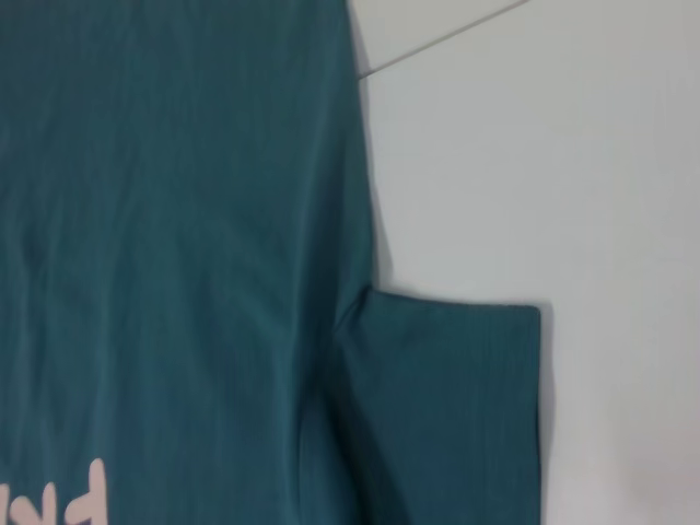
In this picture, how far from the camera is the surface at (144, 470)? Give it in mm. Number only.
333
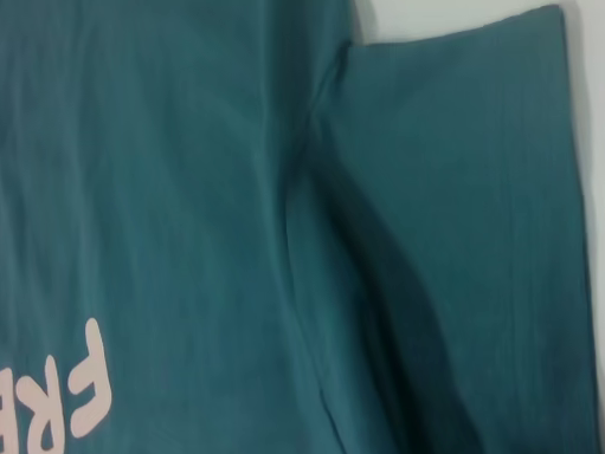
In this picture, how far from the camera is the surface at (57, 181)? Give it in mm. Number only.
381
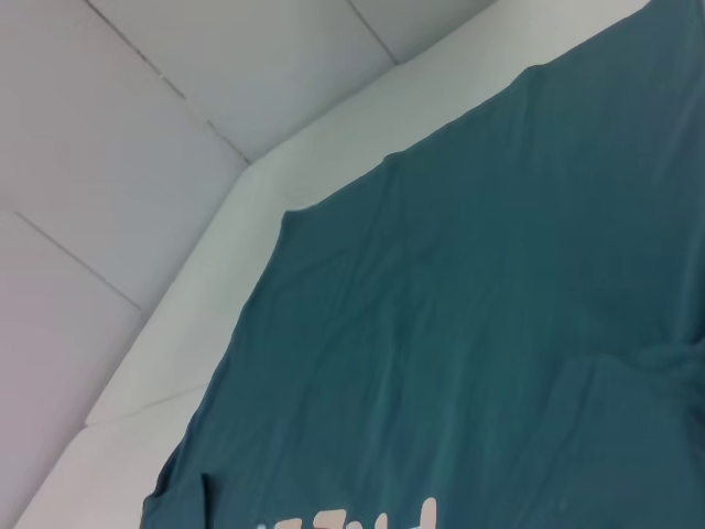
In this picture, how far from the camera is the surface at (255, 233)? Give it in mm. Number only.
990
